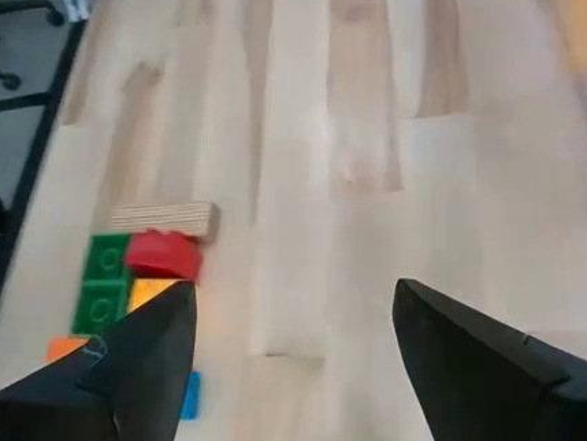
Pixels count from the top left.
Pulling a blind down over this picture from the top, which disappears first: the red studded block at (163, 256) or the orange block at (60, 341)?
[a] the red studded block
[b] the orange block
[a] the red studded block

Suppose the picture is rotated 360 degrees. Which side of the gripper would the orange block at (60, 341) then be on, right or left?
[a] right
[b] left
[b] left

Is it wrong to say the red studded block at (163, 256) isn't to the right of the orange block at (60, 341)?
[a] no
[b] yes
[b] yes

